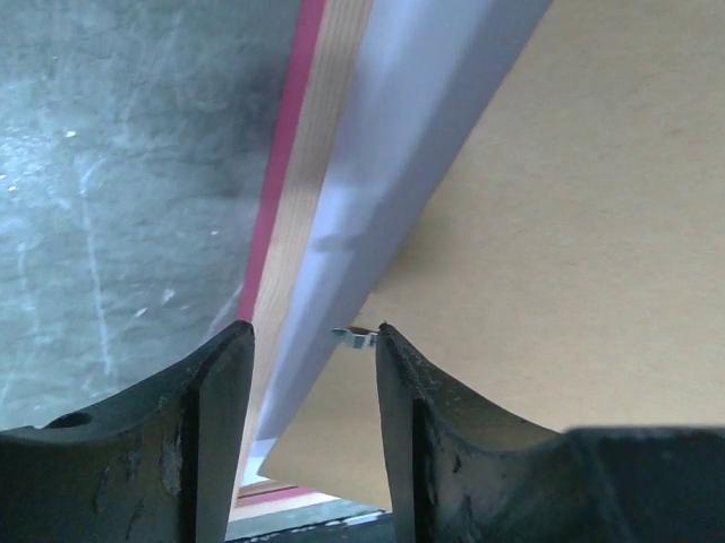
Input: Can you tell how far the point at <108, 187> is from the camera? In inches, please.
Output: 6.2 in
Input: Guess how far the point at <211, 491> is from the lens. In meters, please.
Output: 0.099 m
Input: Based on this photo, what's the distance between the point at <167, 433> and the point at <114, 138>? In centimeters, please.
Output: 11.4 cm
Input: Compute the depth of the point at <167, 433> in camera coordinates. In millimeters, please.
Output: 73 mm
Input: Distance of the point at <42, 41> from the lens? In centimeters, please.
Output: 12.9 cm
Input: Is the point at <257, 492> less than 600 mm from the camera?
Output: Yes
